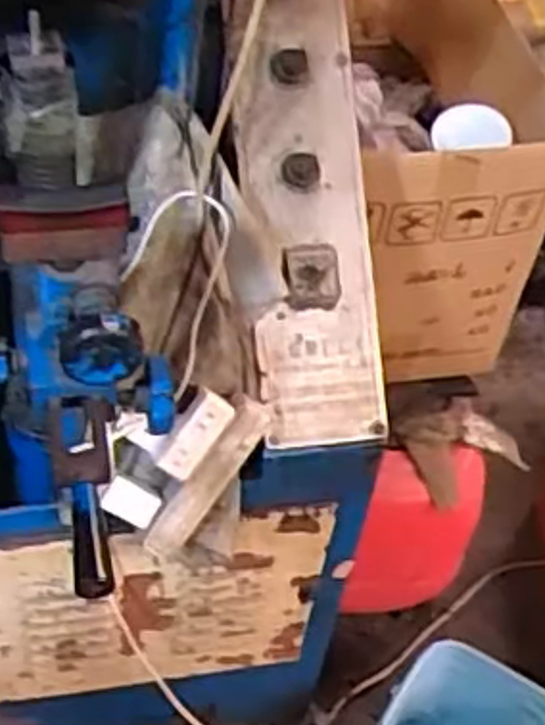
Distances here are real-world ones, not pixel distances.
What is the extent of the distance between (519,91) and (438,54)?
141 millimetres

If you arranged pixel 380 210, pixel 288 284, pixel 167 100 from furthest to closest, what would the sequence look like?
pixel 380 210, pixel 288 284, pixel 167 100

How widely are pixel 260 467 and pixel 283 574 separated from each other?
16.7cm

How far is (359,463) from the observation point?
3.700 feet

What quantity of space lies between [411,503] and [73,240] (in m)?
0.920

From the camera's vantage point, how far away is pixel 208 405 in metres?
1.028

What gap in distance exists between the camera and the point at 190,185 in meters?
1.011

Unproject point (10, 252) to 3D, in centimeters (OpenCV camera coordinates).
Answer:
(-16.8, -7.0, 71.8)

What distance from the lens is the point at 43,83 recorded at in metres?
0.814

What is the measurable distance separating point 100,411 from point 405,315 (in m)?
0.754

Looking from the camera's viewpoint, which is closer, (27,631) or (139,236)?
(139,236)

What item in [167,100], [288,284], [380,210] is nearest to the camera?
[167,100]

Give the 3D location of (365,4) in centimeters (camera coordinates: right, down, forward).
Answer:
(12.9, -50.4, 168.1)

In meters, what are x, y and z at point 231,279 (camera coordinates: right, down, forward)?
(-0.039, -0.075, 1.041)

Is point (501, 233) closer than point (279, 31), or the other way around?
point (279, 31)

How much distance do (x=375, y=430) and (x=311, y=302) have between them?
5.51 inches

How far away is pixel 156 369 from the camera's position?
0.819 meters

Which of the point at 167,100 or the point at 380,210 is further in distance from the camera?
the point at 380,210

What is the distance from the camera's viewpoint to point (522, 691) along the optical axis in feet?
4.717

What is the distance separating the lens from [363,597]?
167.1 cm

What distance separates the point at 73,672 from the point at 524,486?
0.873 metres

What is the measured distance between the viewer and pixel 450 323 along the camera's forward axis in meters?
1.526

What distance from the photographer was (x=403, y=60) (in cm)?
173.3
